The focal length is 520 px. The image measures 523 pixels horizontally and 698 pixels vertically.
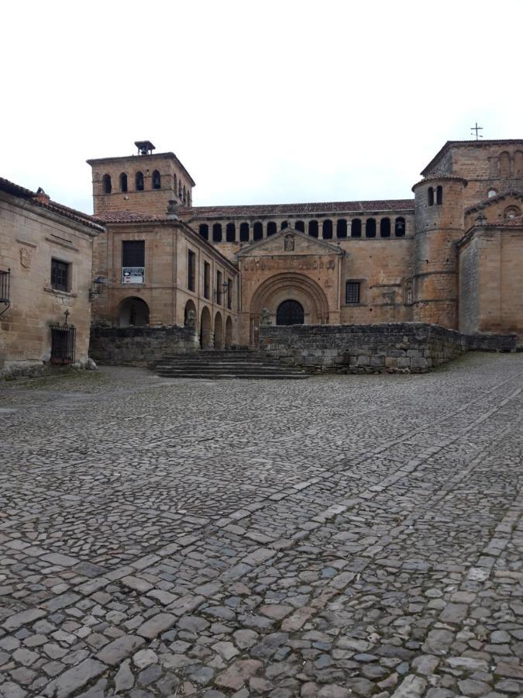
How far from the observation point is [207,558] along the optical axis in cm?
312

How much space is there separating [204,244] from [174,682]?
2892 cm

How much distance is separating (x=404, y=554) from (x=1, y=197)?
1577 centimetres

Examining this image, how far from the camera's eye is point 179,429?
24.3 ft

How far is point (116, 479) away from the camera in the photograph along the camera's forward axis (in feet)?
15.6

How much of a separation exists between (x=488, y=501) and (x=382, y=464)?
1.32m

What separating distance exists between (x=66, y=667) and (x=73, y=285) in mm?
17747

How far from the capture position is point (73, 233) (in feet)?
60.7

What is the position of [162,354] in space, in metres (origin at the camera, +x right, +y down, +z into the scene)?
(-3.84, 0.23, 20.14)

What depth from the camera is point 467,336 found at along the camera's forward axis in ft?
75.1

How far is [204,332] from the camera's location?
3175 cm

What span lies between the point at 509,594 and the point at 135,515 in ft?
8.21

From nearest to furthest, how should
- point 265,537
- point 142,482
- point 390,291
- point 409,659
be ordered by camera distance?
point 409,659 < point 265,537 < point 142,482 < point 390,291

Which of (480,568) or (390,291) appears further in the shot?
(390,291)

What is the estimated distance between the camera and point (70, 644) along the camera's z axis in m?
2.26

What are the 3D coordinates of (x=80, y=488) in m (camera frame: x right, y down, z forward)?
(-1.56, 1.20, 4.46)

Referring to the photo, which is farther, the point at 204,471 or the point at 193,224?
the point at 193,224

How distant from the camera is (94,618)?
2461mm

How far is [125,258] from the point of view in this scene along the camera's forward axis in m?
26.7

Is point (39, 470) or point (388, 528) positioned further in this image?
point (39, 470)

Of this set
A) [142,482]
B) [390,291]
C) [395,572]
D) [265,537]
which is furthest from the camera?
[390,291]

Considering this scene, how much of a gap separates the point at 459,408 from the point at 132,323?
23.1m

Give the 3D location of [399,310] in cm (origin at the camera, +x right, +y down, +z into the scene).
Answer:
(989, -275, 3728)
